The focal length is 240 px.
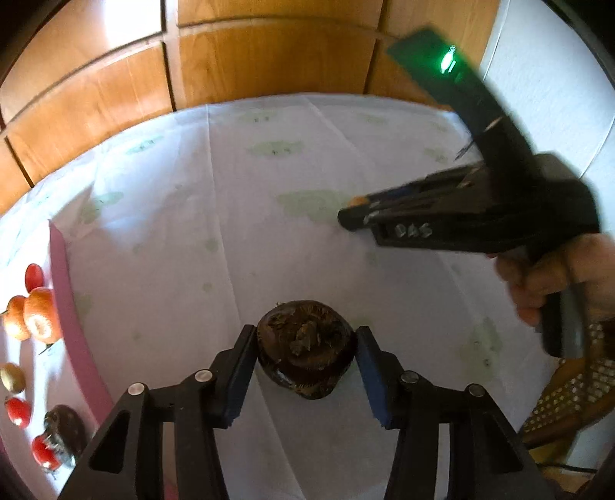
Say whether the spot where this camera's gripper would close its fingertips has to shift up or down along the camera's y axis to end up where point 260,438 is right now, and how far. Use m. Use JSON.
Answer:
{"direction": "down", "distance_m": 0.057}

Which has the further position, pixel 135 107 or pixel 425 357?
pixel 135 107

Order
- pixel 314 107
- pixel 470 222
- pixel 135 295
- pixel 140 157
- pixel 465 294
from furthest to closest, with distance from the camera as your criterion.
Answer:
pixel 314 107
pixel 140 157
pixel 465 294
pixel 135 295
pixel 470 222

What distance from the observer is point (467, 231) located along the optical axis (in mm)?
76

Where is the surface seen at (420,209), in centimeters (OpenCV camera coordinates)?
(5.0, -2.6, 9.3)

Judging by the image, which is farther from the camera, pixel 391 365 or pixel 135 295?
pixel 135 295

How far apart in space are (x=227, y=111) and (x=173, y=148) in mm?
118

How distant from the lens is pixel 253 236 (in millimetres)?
171

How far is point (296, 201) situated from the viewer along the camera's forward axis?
7.72 inches

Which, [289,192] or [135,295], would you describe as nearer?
[135,295]

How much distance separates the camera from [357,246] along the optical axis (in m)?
0.178

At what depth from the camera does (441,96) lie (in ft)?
0.209

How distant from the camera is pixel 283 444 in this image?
101 mm

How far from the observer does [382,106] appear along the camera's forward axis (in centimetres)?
37.2

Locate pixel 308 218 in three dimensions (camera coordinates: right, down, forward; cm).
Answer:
(0.2, -4.0, 18.7)

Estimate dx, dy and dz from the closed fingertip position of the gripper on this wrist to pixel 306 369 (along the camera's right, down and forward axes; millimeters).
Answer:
(1, 8, -36)

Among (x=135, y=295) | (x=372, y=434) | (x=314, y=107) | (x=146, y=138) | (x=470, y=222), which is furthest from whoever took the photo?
(x=314, y=107)

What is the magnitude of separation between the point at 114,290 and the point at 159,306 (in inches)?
1.80

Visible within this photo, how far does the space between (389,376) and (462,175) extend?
0.450ft

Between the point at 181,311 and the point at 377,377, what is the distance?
120 millimetres

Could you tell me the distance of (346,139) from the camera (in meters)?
0.268

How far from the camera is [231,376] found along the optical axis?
7.5cm

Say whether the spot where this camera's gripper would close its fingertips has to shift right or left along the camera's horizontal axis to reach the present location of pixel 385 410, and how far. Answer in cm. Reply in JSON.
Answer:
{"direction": "right", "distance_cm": 2.5}

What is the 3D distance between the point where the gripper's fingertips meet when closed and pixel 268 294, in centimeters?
3.4

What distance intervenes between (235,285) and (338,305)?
0.222ft

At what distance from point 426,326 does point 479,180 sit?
0.106 m

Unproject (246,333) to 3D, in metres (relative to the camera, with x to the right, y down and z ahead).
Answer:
(-0.027, 0.030, 0.105)
